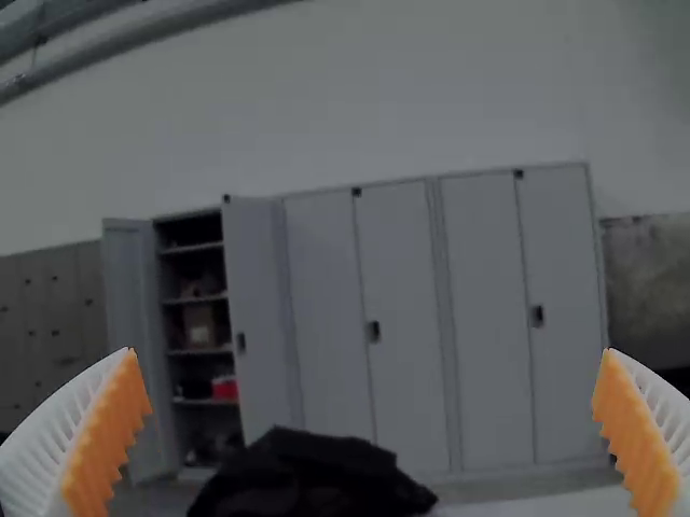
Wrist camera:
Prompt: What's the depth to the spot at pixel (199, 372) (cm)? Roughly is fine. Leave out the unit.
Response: 409

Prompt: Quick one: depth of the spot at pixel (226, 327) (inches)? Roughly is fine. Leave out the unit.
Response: 158

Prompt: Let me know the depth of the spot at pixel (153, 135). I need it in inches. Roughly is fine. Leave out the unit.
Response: 161

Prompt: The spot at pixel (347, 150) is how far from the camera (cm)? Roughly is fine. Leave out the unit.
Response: 391

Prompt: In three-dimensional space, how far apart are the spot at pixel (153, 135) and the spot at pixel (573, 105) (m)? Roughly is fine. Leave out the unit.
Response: 3.04

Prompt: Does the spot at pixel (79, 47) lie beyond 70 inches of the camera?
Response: Yes.

